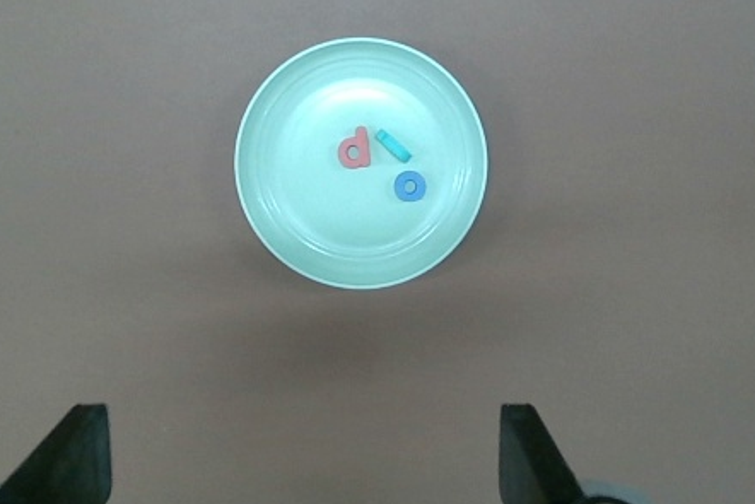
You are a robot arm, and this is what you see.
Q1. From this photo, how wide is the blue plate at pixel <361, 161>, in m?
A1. 0.196 m

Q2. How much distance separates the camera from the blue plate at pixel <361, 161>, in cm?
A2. 53.7 cm

